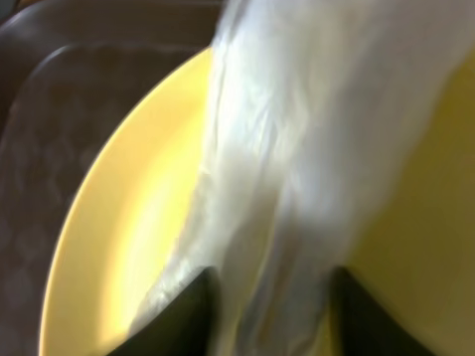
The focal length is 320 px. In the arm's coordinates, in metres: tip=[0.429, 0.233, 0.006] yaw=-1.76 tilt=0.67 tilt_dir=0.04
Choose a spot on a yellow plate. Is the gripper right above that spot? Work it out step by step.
Yellow plate: at (471, 259)
Spot straight below the gripper: (270, 294)
Error right in the picture ≈ 0.059 m
Error up in the picture ≈ 0.010 m
Picture right, in the arm's axes = (cos(yaw), sin(yaw)) = (cos(-1.76), sin(-1.76)) = (-0.188, -0.982)
Picture up, in the arm's axes = (-sin(yaw), cos(yaw)) = (0.982, -0.188)
Move = error right × picture right + error up × picture up = 0.059 × (-0.188, -0.982) + 0.010 × (0.982, -0.188) = (-0.001, -0.060) m
Target = tip + move = (0.429, 0.233) + (-0.001, -0.060) = (0.428, 0.173) m
Length of the move = √((-0.001)² + (-0.060)²) = 0.060 m
Lined up (within 0.02 m)? 0.060 ≥ 0.02, so no
